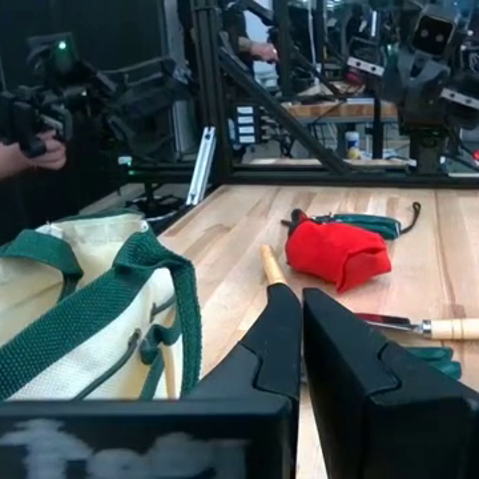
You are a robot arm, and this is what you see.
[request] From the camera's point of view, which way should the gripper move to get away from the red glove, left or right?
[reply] Left.
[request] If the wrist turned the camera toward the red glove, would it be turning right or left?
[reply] Right.
